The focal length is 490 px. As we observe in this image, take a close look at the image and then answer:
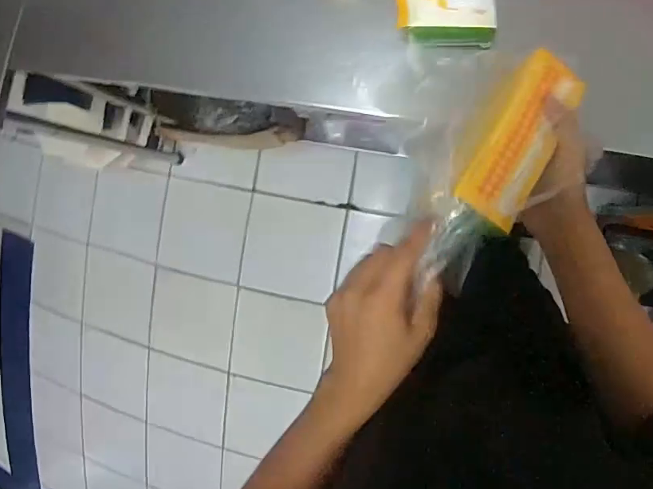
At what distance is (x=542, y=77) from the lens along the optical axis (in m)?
0.400

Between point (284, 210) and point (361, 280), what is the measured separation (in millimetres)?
1127

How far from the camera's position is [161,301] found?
62.28 inches

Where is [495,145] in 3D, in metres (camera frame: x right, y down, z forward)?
(0.141, -0.080, 0.386)

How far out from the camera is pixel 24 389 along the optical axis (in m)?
1.740

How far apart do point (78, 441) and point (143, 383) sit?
0.505 meters

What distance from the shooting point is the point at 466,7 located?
1.630 ft

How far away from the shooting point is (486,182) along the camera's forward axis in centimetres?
38.2

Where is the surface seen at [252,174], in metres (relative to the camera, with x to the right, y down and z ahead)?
(-0.227, -0.208, 1.486)

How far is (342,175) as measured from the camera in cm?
144.5

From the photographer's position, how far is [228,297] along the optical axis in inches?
60.67

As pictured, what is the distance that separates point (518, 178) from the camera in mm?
384

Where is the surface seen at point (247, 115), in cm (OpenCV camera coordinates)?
(-17.9, -28.0, 105.3)

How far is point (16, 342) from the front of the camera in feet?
5.714
